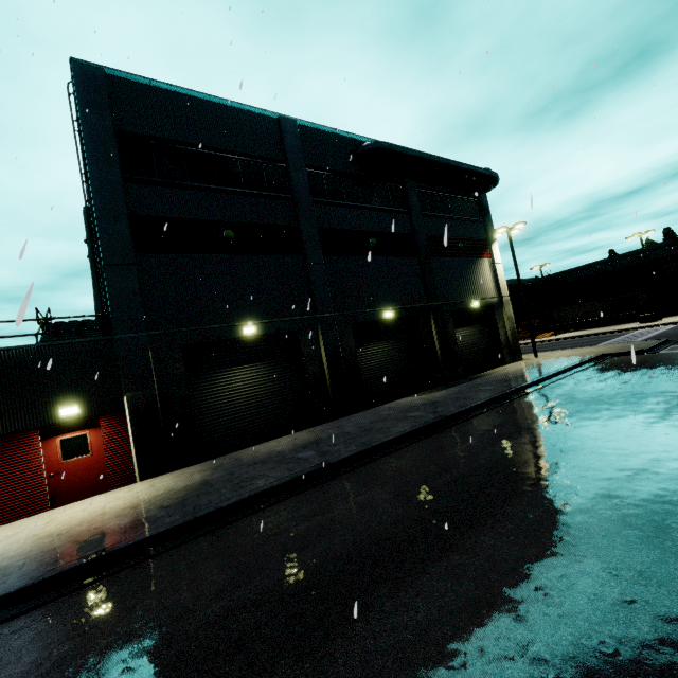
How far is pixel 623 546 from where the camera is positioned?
14.3ft

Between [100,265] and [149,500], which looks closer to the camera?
[149,500]

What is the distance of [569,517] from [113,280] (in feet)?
45.4

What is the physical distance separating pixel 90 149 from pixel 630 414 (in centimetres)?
1902

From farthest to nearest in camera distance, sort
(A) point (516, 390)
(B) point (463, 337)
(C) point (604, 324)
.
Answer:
(C) point (604, 324), (B) point (463, 337), (A) point (516, 390)

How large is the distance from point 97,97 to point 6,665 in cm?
1576

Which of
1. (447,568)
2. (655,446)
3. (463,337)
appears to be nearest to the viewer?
(447,568)

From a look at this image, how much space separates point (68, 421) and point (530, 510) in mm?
12655

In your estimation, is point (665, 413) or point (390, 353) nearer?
point (665, 413)

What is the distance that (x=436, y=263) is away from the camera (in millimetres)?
21734

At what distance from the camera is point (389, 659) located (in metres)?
3.40

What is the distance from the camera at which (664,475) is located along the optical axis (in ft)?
19.2

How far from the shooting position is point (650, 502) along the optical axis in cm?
516

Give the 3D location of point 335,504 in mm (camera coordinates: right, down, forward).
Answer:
(-79, 3532, 7223)

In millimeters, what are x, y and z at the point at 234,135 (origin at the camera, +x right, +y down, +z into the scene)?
(-4692, -9169, 15242)

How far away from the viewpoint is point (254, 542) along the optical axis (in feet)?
20.5

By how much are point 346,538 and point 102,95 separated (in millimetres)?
16413

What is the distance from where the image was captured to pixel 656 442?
7246 mm

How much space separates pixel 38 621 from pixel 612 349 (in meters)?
27.8

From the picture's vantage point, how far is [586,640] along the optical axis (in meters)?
3.21

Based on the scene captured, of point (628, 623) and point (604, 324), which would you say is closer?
point (628, 623)

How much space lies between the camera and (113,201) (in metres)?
12.0

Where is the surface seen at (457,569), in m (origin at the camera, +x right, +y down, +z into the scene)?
(1.57, 3.07, 4.52)
